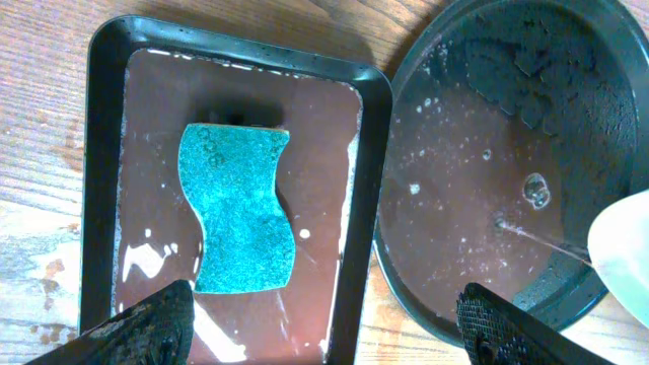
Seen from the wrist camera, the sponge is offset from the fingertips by 60 millimetres to the left.
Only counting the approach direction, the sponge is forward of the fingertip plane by 121 millimetres.
